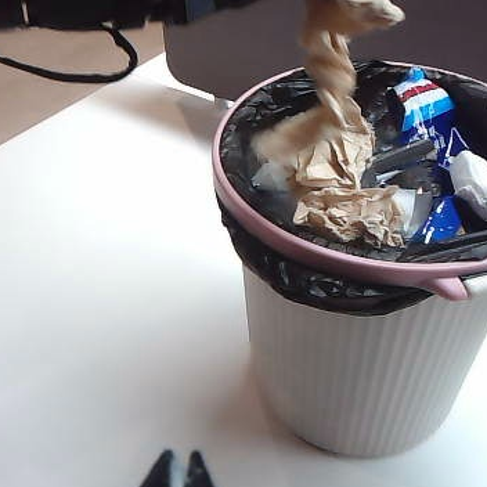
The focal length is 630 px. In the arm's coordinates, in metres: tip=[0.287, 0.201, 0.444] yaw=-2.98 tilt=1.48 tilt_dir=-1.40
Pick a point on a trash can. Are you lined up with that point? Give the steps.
Trash can: at (361, 378)
Spot straight below the gripper: below the picture
Gap right in the picture ≈ 0.079 m
Gap up in the picture ≈ 0.239 m
Picture right, in the arm's axes = (cos(yaw), sin(yaw)) = (cos(-2.98), sin(-2.98)) = (-0.987, -0.161)
Picture up, in the arm's axes = (-sin(yaw), cos(yaw)) = (0.161, -0.987)
Move = gap right · picture right + gap up · picture up = 0.079 · (-0.987, -0.161) + 0.239 · (0.161, -0.987) = (-0.039, -0.249) m
Goal = tip + move = (0.287, 0.201) + (-0.039, -0.249) = (0.248, -0.048) m
Distance to move = √((-0.039)² + (-0.249)²) = 0.252 m
Lined up (within 0.02 m)? 0.252 ≥ 0.02, so no
